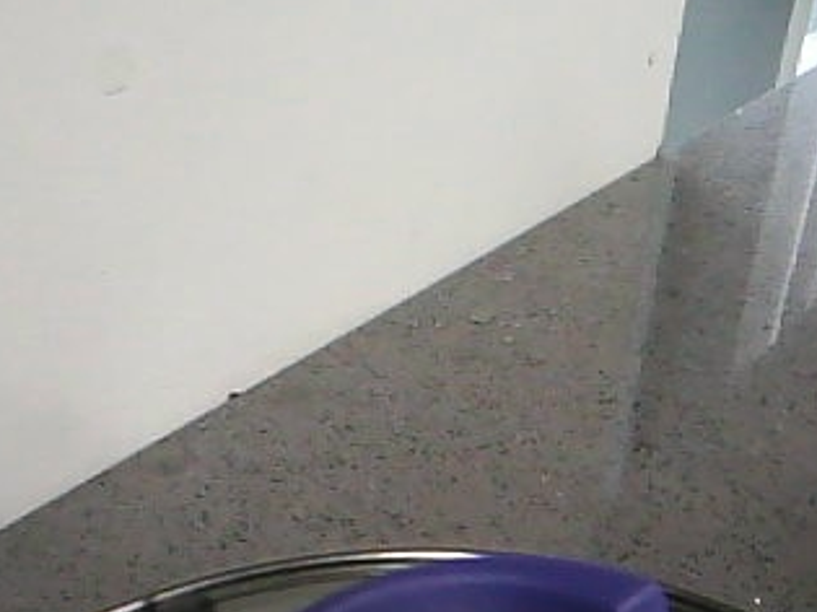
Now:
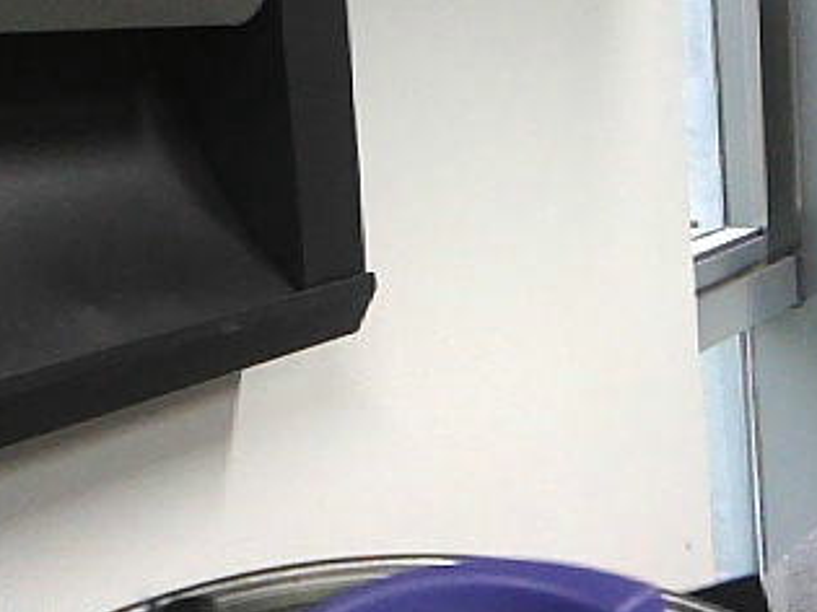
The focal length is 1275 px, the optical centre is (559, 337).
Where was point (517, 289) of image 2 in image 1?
out of view
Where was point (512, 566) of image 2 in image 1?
moved
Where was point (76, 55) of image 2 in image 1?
out of view
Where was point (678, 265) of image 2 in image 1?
out of view
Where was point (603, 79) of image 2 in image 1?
out of view
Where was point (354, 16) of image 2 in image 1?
out of view
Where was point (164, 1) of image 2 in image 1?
out of view
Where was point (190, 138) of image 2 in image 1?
out of view
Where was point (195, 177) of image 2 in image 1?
out of view
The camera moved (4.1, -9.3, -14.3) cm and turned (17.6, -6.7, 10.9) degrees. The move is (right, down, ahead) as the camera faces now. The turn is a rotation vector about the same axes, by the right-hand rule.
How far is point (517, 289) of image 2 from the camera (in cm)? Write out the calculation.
In image 1: out of view, so can't triangulate
Depth by eye ≈ 70.3 cm
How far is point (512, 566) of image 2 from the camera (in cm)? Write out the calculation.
In image 1: it moved, so can't triangulate
Depth by eye ≈ 11.1 cm
